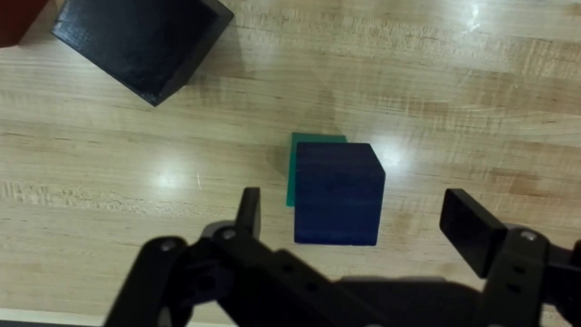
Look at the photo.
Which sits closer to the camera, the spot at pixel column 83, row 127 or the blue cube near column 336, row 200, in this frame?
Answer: I'd say the blue cube near column 336, row 200.
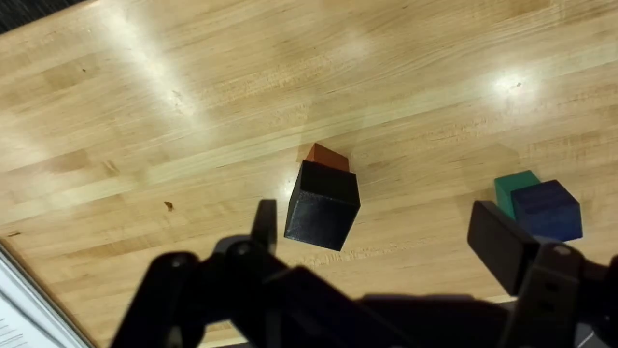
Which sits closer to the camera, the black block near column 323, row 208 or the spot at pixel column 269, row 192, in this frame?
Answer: I'd say the black block near column 323, row 208.
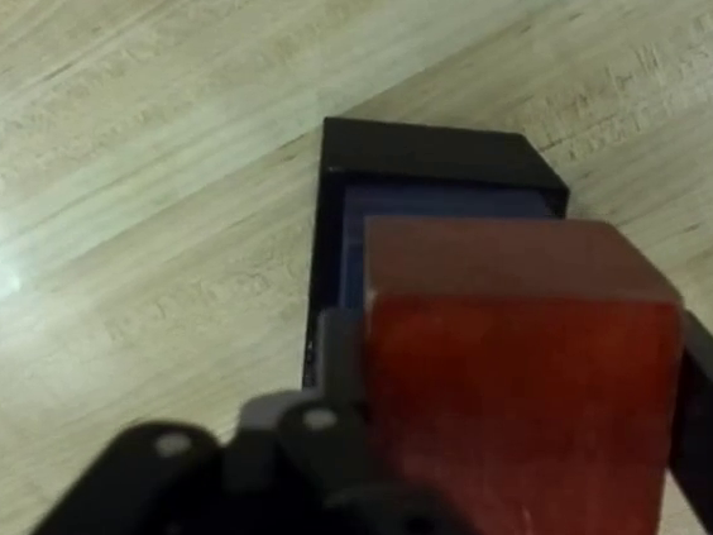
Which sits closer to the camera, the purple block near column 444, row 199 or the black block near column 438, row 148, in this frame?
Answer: I'd say the purple block.
